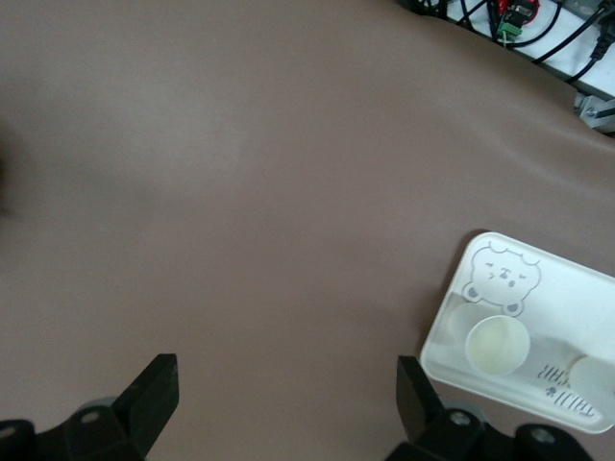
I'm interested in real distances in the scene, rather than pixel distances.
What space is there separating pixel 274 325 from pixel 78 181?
323 millimetres

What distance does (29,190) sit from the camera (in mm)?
487

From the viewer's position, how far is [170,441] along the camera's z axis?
20.97 inches

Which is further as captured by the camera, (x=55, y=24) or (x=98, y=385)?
(x=98, y=385)

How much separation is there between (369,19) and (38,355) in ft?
2.084

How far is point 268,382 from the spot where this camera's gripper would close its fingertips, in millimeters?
393

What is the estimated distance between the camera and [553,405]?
21.12 inches

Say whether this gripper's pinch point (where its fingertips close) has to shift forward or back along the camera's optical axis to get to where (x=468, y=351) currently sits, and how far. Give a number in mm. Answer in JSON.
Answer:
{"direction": "forward", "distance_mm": 269}

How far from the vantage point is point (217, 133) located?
1.586ft

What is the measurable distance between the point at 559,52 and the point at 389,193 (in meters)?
0.289

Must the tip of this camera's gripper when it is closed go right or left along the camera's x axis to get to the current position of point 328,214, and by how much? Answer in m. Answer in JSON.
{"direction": "right", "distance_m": 0.034}

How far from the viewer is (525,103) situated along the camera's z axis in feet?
1.596

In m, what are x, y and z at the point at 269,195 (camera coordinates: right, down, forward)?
(-0.054, -0.052, 0.494)

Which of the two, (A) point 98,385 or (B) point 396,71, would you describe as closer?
(B) point 396,71

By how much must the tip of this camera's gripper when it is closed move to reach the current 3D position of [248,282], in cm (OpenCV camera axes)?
(-7.4, 0.3, 34.4)

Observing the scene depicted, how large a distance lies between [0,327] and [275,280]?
1.259ft

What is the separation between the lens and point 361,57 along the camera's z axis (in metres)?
0.476

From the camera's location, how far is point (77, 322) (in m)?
0.509

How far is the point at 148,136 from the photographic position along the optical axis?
482 mm

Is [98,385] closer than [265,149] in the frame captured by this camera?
No

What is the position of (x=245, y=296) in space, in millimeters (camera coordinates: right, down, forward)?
(-89, 84, 510)

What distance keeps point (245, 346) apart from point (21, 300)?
312mm

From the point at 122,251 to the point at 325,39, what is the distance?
0.385 metres

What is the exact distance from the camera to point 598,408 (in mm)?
538

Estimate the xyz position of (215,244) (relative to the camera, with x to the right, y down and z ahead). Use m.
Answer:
(-0.127, 0.013, 0.501)
